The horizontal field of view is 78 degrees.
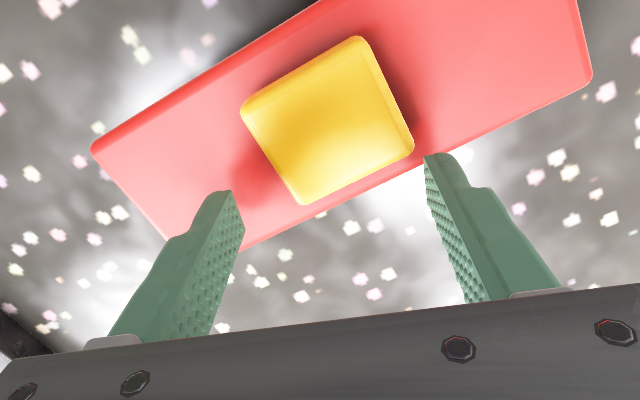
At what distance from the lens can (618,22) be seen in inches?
7.02

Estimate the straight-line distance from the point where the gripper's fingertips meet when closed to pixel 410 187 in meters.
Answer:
0.080

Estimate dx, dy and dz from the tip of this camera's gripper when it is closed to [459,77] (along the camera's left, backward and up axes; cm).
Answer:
(-4.8, 0.7, 4.3)

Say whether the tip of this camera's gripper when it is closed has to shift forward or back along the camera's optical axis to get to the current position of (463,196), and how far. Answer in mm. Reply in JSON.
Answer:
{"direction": "back", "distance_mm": 41}

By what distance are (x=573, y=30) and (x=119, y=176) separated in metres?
0.182

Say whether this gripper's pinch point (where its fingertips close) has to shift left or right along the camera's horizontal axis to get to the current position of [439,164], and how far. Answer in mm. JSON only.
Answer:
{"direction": "right", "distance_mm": 37}

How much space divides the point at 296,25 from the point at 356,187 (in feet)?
0.221

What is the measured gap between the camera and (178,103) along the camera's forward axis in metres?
0.151

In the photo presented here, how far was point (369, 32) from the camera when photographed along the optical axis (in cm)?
13.9

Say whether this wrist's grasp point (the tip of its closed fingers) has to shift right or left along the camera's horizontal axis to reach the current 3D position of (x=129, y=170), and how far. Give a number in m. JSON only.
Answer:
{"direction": "left", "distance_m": 0.083}

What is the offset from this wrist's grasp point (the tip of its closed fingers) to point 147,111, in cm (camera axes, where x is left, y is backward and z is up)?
(7.1, -0.2, 3.3)

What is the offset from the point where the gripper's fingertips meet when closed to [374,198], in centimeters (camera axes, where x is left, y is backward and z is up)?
(-2.7, -6.9, -0.1)

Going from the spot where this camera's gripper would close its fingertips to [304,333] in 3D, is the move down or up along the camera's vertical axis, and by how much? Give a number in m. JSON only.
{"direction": "down", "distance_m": 0.024}

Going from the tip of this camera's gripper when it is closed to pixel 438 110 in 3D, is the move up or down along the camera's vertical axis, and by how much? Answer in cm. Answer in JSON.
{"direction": "up", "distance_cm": 3.2}

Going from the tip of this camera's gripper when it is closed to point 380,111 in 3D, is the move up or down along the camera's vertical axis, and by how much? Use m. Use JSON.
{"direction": "up", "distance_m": 0.028}

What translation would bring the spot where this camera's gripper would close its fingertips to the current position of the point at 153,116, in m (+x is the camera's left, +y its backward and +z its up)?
(0.069, -0.001, 0.031)

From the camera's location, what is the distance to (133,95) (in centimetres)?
19.6

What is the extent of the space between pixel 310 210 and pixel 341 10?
8.0 centimetres

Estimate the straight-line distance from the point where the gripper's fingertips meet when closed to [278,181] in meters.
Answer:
0.026

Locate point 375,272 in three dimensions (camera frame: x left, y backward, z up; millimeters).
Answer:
(-35, -245, -45)
